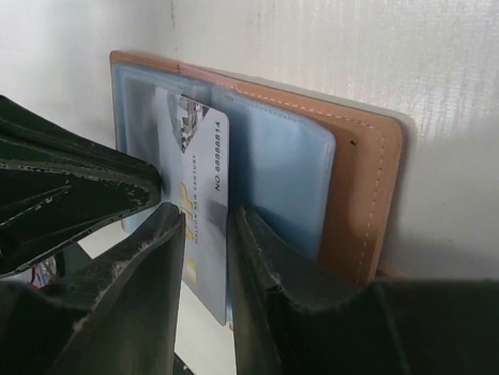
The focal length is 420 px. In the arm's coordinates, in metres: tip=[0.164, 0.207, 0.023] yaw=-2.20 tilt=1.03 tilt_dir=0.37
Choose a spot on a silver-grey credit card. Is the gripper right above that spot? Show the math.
Silver-grey credit card: at (192, 130)
Spot straight below the gripper: (217, 210)
Gap right in the image ≈ -0.017 m
Gap up in the image ≈ 0.025 m
Image right, in the arm's axes = (cos(yaw), sin(yaw)) = (cos(-2.20), sin(-2.20)) = (-0.589, -0.808)
Image up, in the arm's axes = (-sin(yaw), cos(yaw)) = (0.808, -0.589)
Move = gap right × image right + gap up × image up = -0.017 × (-0.589, -0.808) + 0.025 × (0.808, -0.589) = (0.030, -0.001) m
Target = tip + move = (0.164, 0.207) + (0.030, -0.001) = (0.194, 0.206) m
Length of the move = √(0.030² + (-0.001)²) = 0.030 m
Lined up (within 0.02 m)? 0.030 ≥ 0.02, so no
